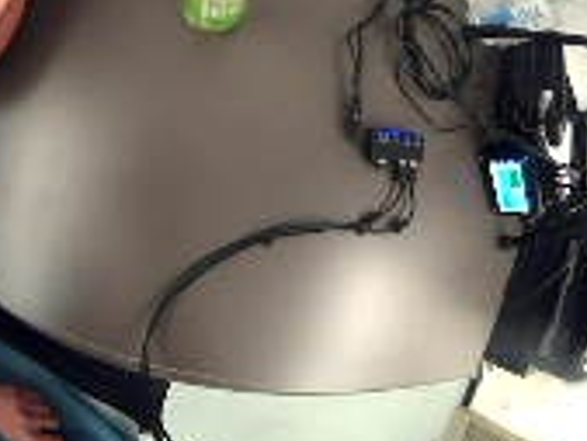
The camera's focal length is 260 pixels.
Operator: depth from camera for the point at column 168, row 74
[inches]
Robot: 8.8 in
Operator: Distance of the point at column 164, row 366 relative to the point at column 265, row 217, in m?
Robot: 0.194 m
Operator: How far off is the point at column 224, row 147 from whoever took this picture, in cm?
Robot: 25.1 cm
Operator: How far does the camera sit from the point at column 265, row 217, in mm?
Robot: 271 mm
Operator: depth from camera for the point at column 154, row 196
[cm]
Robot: 23.5 cm
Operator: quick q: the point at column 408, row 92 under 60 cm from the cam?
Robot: yes
